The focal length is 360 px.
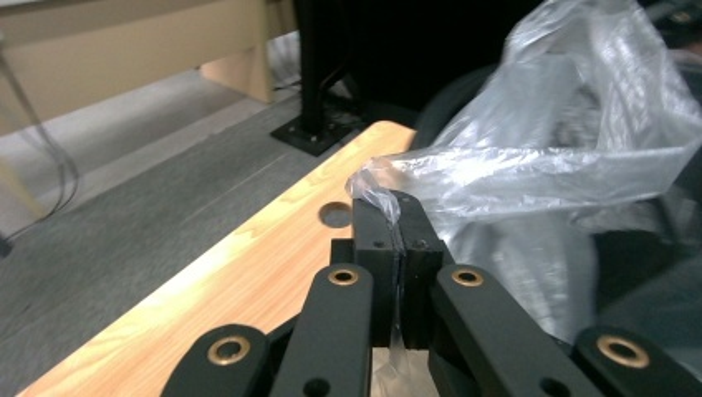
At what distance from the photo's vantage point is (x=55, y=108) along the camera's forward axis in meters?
1.225

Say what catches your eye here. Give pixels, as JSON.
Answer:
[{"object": "bag", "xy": [565, 157]}]

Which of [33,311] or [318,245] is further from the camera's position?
[33,311]

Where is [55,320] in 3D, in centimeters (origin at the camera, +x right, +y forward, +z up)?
(-86.4, 104.3, -35.7)

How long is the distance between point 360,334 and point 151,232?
143.9cm

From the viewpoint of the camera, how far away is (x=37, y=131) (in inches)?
54.82

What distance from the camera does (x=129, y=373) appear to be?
1.057 ft

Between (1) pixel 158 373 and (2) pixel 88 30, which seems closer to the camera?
(1) pixel 158 373

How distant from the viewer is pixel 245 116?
191.8 centimetres

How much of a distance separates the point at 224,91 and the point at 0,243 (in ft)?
4.188

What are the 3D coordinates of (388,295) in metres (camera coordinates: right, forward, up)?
(0.008, 0.081, -0.022)

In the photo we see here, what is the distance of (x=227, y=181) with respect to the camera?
4.987 feet

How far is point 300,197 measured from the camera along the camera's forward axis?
1.644 ft

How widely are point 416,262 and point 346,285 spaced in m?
0.018

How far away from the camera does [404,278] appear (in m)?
0.081

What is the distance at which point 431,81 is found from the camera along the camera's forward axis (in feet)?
4.683

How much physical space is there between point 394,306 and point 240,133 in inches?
72.04

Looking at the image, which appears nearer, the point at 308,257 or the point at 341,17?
the point at 308,257
